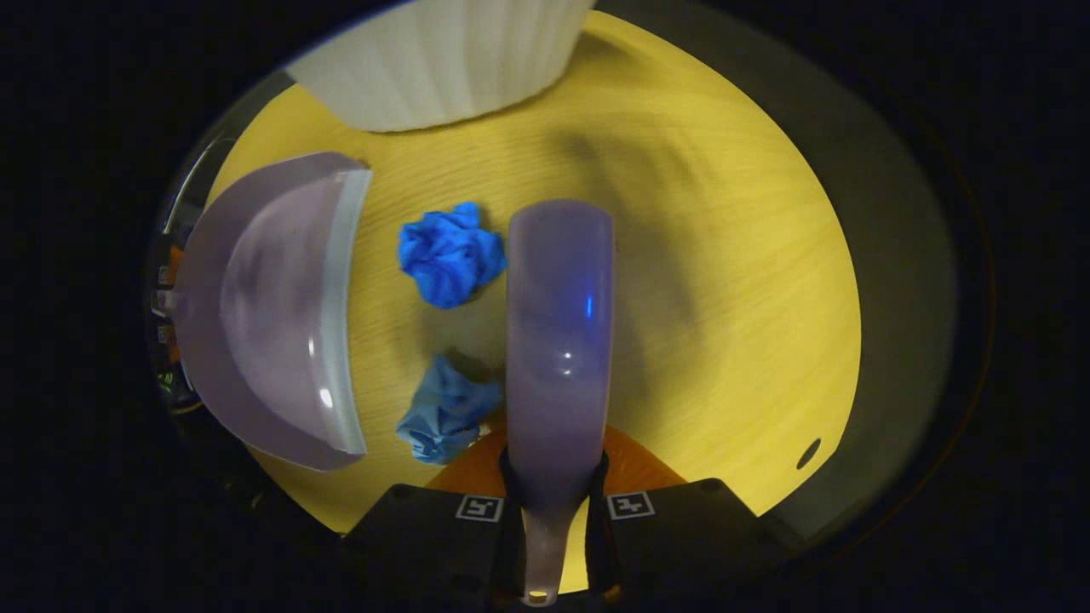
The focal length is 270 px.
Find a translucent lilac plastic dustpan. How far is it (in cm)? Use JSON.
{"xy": [562, 231], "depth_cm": 8.0}
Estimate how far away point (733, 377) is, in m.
0.147
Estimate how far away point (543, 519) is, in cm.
9.2
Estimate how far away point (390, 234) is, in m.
0.126
